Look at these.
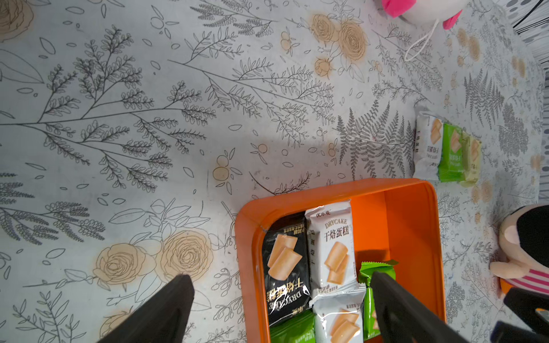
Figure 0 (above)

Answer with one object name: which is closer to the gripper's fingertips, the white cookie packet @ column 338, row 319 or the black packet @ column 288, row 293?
The black packet
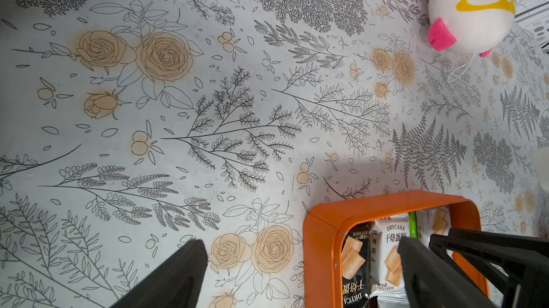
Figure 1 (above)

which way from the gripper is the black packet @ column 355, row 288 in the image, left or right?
Right
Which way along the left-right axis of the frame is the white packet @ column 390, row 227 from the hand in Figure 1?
Right
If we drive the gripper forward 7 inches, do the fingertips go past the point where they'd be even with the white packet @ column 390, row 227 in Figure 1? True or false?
True
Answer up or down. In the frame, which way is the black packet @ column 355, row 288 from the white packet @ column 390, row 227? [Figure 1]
Down
